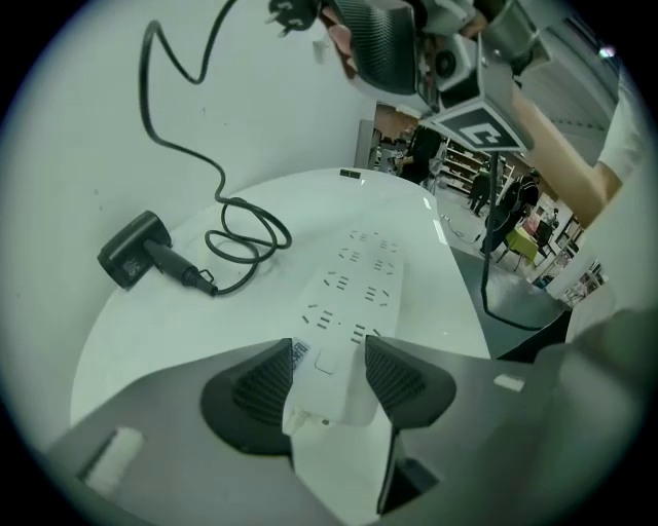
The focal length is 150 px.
Ranking the spot at pixel (x=262, y=381) and the spot at pixel (x=260, y=267) by depth, the farther comes out as the spot at pixel (x=260, y=267).
Ranking the spot at pixel (x=236, y=155) and the spot at pixel (x=361, y=268) by depth, the farther comes out as the spot at pixel (x=236, y=155).
Ranking the spot at pixel (x=329, y=362) and the spot at pixel (x=453, y=194) by depth, the farther comes out as the spot at pixel (x=453, y=194).
